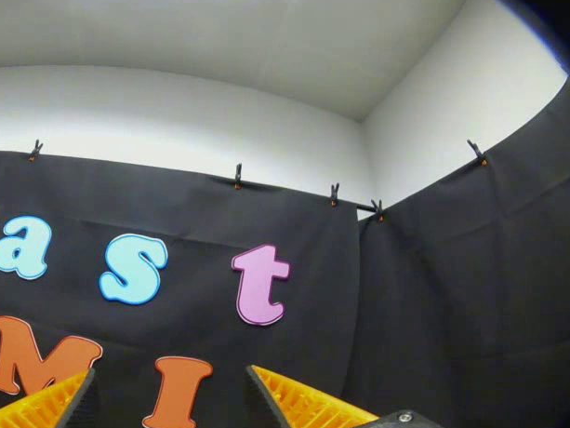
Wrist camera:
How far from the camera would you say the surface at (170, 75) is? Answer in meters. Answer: 1.68 meters.
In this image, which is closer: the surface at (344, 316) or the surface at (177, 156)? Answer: The surface at (344, 316).
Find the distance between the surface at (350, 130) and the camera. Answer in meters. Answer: 2.08 meters.
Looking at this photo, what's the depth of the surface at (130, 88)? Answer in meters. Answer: 1.52 meters.
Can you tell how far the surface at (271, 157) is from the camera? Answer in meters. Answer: 1.71 meters.
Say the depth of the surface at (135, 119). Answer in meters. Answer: 1.46 meters.
